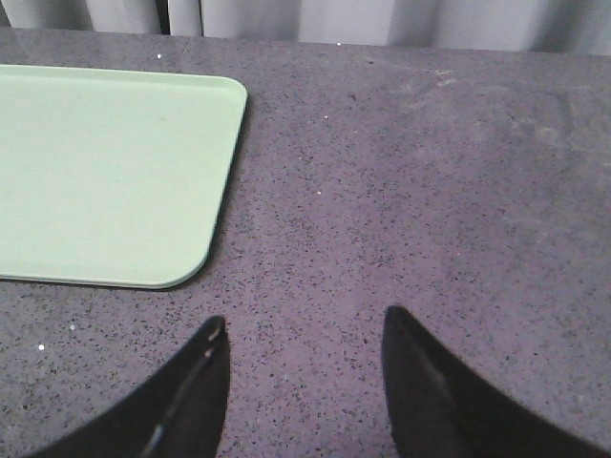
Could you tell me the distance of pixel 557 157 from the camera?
0.45m

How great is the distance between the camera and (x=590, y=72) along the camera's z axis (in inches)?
21.58

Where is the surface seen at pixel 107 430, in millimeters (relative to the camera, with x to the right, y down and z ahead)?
(-28, 31, 68)

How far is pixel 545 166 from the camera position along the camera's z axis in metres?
0.44

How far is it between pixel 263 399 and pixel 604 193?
34.3cm

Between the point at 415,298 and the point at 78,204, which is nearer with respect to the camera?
the point at 415,298

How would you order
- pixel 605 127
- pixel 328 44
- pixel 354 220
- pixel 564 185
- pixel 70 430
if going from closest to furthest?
1. pixel 70 430
2. pixel 354 220
3. pixel 564 185
4. pixel 605 127
5. pixel 328 44

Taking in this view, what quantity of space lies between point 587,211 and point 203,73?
411 millimetres

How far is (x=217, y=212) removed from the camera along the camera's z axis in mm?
380

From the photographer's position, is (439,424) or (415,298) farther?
(415,298)

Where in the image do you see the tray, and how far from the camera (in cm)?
(105,173), 41.9 cm

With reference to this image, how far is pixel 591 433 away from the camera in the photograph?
28.4 cm

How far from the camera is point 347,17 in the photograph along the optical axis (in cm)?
58.4

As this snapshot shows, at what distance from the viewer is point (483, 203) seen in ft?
1.34

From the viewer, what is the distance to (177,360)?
90 millimetres

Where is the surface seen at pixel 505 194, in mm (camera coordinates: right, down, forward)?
(178, -21, 416)

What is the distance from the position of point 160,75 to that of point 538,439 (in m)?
0.52

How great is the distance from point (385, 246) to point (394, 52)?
30.7 cm
